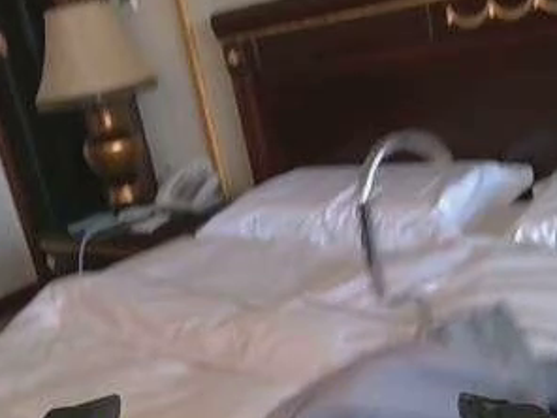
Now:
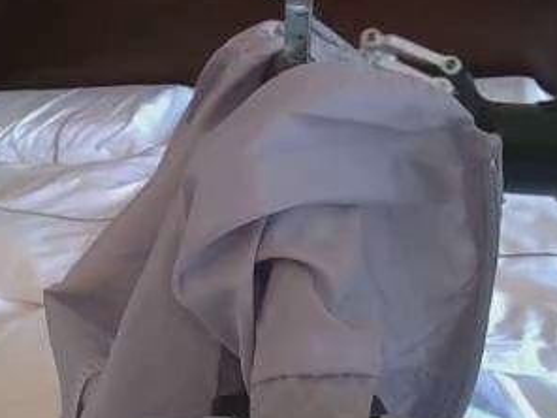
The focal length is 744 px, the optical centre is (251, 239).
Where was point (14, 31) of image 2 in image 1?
[329, 112]
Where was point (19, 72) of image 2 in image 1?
[333, 150]
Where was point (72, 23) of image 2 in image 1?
[383, 104]
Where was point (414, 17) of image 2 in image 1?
out of view
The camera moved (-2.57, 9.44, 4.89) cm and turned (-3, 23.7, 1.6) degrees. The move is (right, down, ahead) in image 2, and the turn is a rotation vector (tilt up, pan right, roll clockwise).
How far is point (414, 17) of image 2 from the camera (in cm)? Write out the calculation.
Same point in image 1: out of view, so can't triangulate
Depth by eye ≈ 171.7 cm
